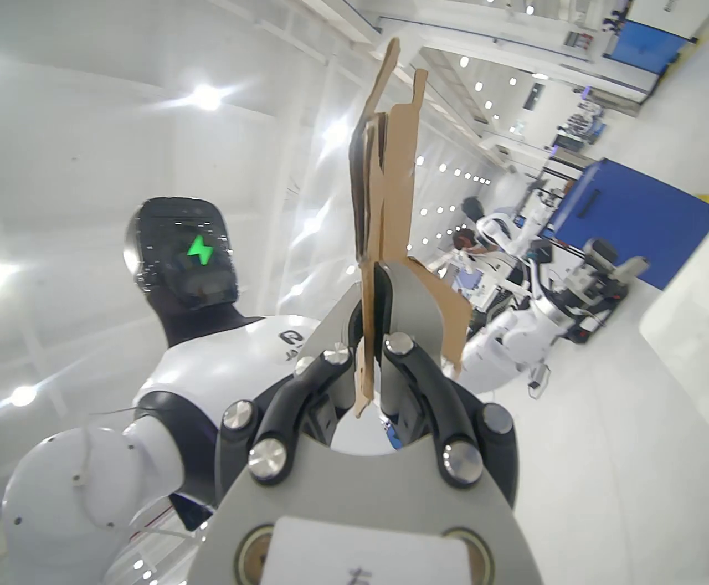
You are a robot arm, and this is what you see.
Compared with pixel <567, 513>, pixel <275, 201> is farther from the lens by 3.58 metres.
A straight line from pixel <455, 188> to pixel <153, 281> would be 9.19 metres long.
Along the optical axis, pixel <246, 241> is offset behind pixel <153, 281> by 4.24 metres.
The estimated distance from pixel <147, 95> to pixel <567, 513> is 5.17 metres.
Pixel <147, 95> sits 2.94 metres from the camera.
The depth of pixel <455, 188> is 8.45 metres.
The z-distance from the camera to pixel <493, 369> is 0.55 metres.
